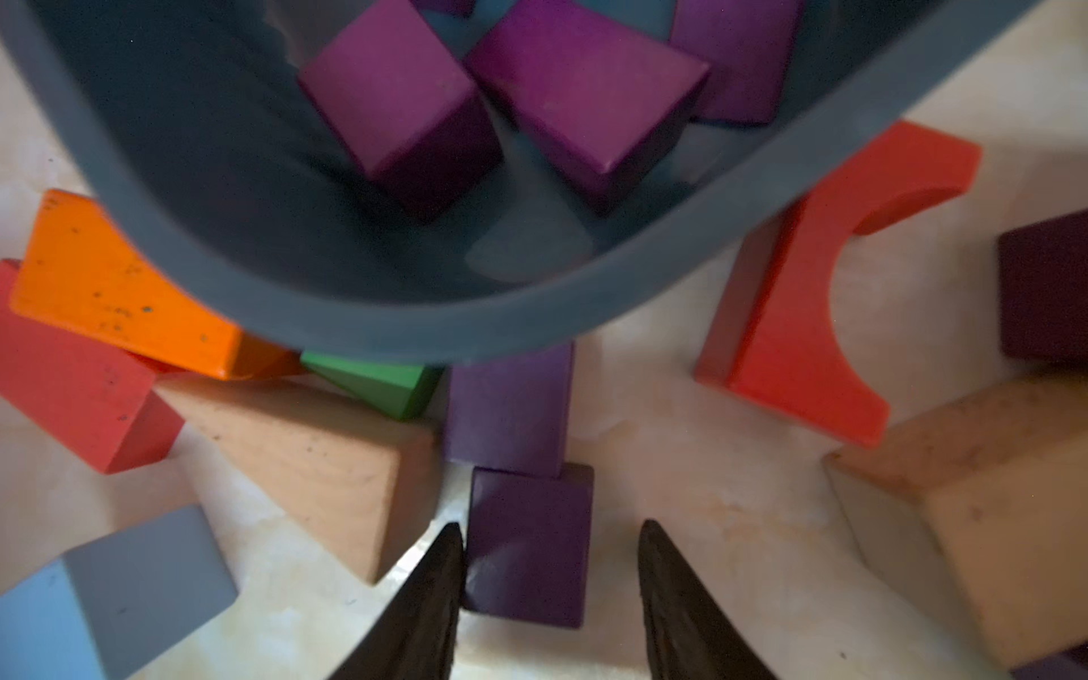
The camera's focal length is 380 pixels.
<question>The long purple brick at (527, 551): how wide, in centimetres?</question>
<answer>2.8</answer>
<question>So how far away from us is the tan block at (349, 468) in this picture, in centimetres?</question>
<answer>7.7</answer>
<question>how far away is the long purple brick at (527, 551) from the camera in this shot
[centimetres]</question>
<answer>8.6</answer>
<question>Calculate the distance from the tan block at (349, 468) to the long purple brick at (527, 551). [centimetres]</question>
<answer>4.2</answer>
